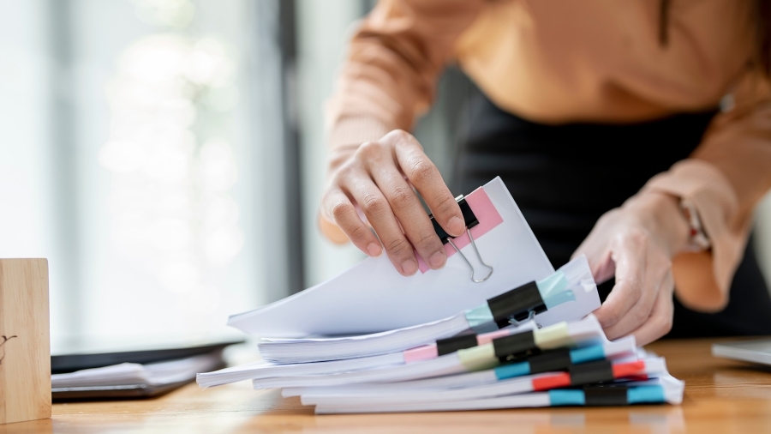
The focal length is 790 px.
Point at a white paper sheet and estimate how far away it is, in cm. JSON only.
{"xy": [421, 291], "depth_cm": 48.5}
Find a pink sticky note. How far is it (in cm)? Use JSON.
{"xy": [476, 231], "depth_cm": 47.8}
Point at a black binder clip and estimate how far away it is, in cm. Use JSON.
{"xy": [469, 226], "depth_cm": 47.7}
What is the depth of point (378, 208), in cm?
48.1
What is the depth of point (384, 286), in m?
0.477
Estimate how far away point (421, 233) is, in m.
0.473
